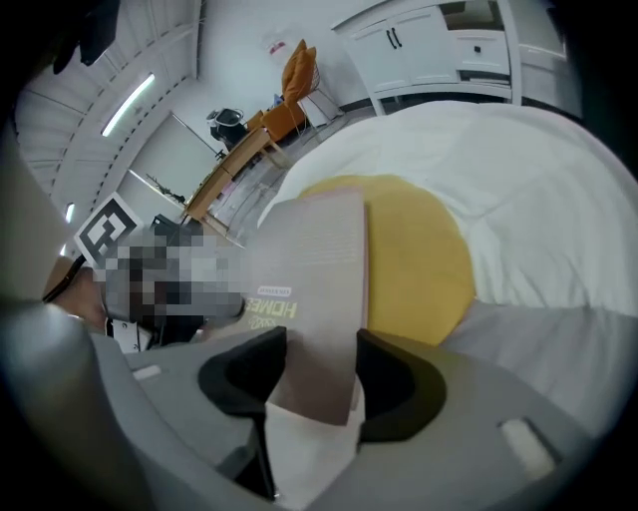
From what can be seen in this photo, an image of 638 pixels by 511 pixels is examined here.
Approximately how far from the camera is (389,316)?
6.65 inches

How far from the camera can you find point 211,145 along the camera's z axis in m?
2.935

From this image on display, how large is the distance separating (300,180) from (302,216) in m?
0.318

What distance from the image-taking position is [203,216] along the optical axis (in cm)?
92.4

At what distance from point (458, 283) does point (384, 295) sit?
9.4 centimetres

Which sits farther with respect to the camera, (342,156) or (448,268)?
(342,156)

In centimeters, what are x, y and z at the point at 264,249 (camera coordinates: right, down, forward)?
(-6.1, -0.8, 15.6)

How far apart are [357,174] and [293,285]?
1.072ft

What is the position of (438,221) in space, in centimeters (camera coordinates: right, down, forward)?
(17.1, -5.2, 18.6)

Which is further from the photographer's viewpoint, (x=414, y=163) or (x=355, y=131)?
(x=355, y=131)

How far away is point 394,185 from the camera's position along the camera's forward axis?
0.260 m

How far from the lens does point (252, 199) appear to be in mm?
1444

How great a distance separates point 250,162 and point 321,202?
3.481m

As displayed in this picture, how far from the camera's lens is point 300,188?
0.405m

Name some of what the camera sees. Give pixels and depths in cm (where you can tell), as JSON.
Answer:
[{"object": "book", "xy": [320, 260], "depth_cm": 12.8}, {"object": "cushion", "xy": [420, 250], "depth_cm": 18.2}, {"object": "seat", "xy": [538, 199]}]

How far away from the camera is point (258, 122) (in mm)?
2296

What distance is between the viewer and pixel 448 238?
0.554ft

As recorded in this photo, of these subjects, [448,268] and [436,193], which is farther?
[436,193]
